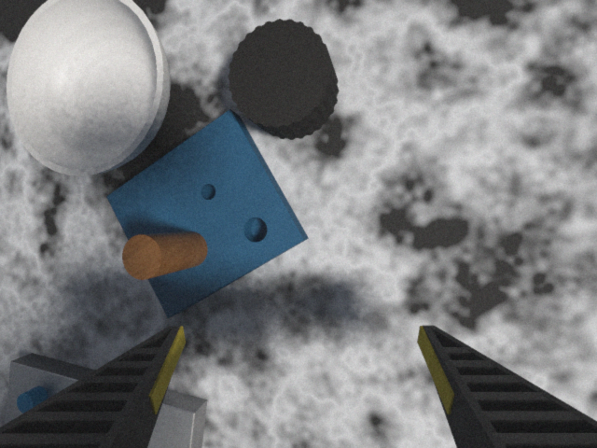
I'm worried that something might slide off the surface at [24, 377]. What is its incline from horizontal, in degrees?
0
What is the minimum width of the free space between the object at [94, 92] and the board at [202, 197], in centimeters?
0.7
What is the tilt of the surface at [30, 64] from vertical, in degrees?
21
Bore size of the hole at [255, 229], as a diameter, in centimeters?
1.1
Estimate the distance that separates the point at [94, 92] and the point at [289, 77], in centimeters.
11.1
